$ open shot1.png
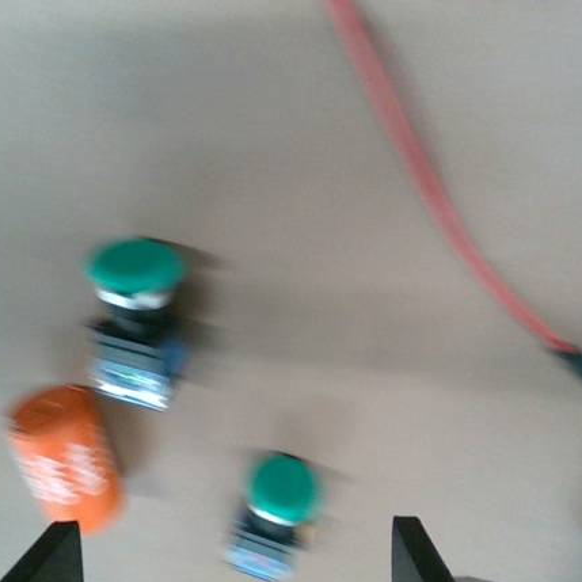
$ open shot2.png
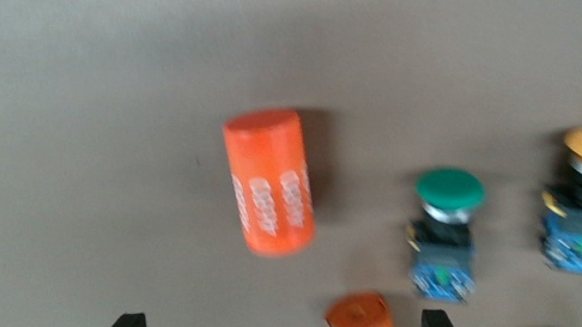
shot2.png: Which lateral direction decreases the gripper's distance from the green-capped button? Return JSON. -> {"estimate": "right"}
